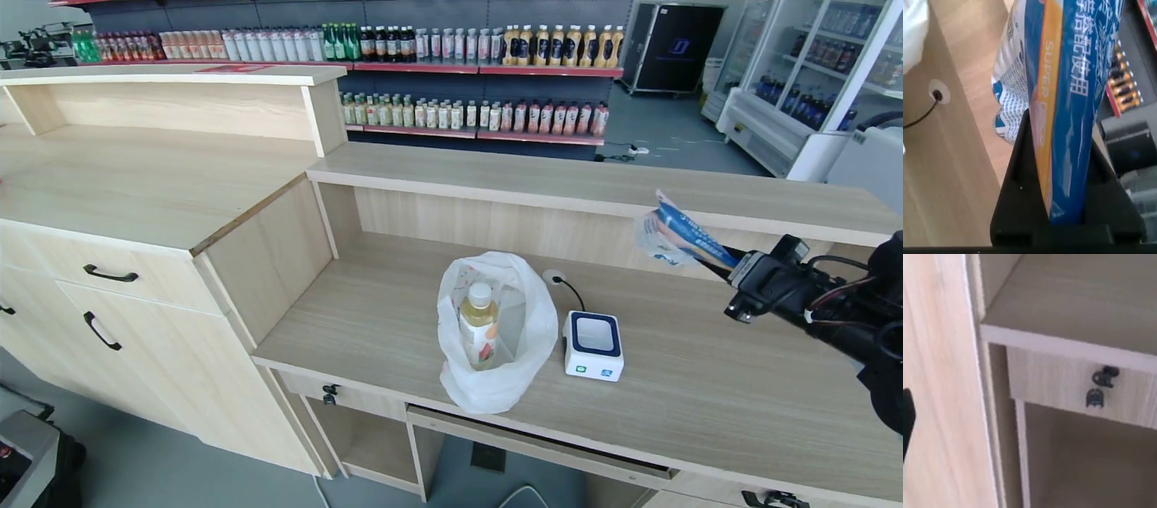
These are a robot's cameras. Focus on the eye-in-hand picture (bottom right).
- the surface at (974, 315) distance from lens: 58.6 centimeters.
- the surface at (939, 359) or the surface at (1056, 421) in front: The surface at (939, 359).
- camera range to the surface at (1044, 464): 95.0 centimeters.
- depth reading for the surface at (913, 461): 85.2 centimeters.
- camera-to-surface at (1121, 425) distance: 115.9 centimeters.
- Euclidean the surface at (939, 359)–the surface at (1121, 425): 64.4 centimeters.
- distance camera to the surface at (1062, 475): 106.3 centimeters.
